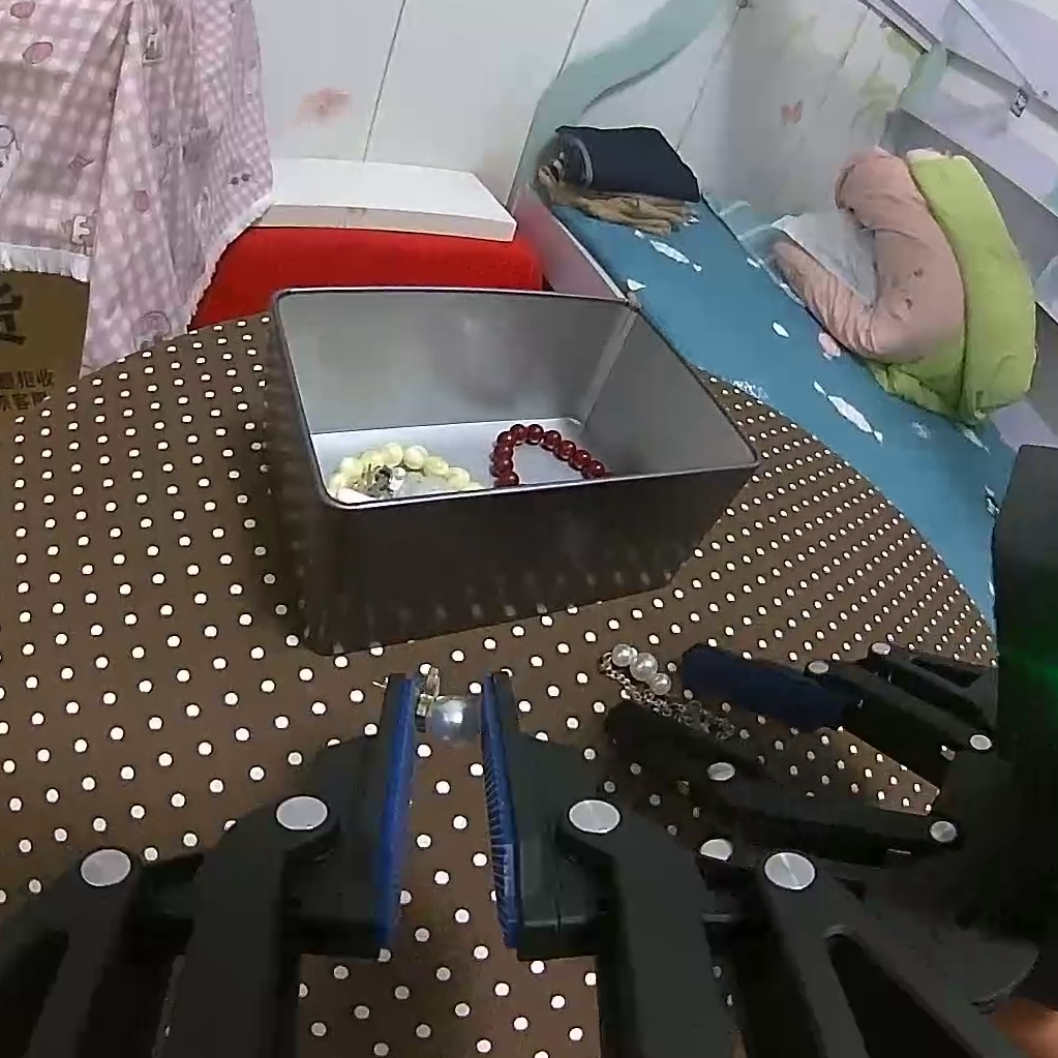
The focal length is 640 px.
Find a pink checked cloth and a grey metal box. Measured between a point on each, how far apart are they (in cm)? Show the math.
Pink checked cloth: pixel (67, 117), depth ~ 45.5 cm
Grey metal box: pixel (435, 369), depth ~ 23.9 cm
Gap in the image plane ~ 52.3 cm
Depth gap = 45.5 - 23.9 = 21.6 cm
Distance = sqrt(gap in the image plane**2 + depth gap**2) = sqrt(52.3**2 + 21.6**2) = 56.6 cm
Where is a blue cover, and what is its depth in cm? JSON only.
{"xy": [717, 304], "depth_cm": 114.6}
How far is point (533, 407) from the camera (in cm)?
27.5
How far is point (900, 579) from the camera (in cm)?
28.7
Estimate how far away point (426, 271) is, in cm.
121.3
